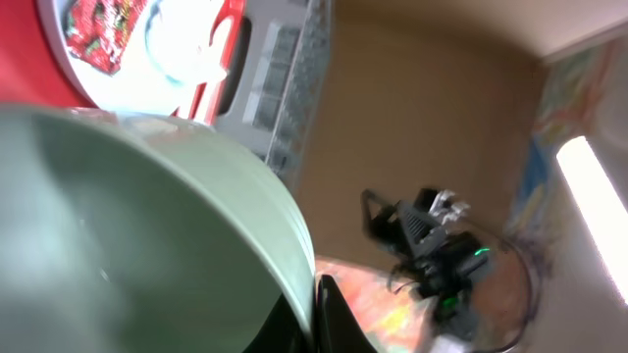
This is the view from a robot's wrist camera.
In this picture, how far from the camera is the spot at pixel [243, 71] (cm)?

The spot at pixel [243, 71] appears at a camera distance of 44.9 centimeters.

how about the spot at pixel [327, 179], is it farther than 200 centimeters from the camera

no

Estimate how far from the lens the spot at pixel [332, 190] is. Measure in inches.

In this image, the depth of the spot at pixel [332, 190] is roughly 41.1 inches.

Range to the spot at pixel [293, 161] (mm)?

The estimated depth of the spot at pixel [293, 161] from the camera is 923 millimeters.

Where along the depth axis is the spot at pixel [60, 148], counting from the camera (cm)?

Relative to the camera, the spot at pixel [60, 148] sits at a depth of 10.9 centimeters.

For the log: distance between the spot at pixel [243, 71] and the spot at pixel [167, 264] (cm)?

The real-world distance between the spot at pixel [243, 71] and the spot at pixel [167, 264] is approximately 36.2 centimeters.

